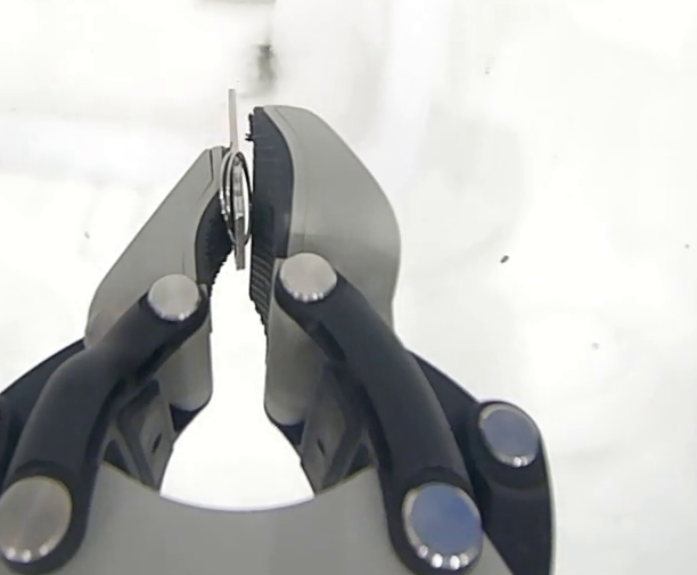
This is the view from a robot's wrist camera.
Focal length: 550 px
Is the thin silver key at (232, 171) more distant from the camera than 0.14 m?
No.
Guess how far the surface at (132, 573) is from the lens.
0.061 m.
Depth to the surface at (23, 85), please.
Maybe 0.163 m.
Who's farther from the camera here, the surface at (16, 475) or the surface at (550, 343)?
The farther one is the surface at (550, 343).
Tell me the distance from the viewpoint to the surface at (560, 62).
I'd estimate 0.186 m.
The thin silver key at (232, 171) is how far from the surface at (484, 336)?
My estimate is 0.180 m.
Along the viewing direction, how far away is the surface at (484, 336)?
That's 0.263 m.
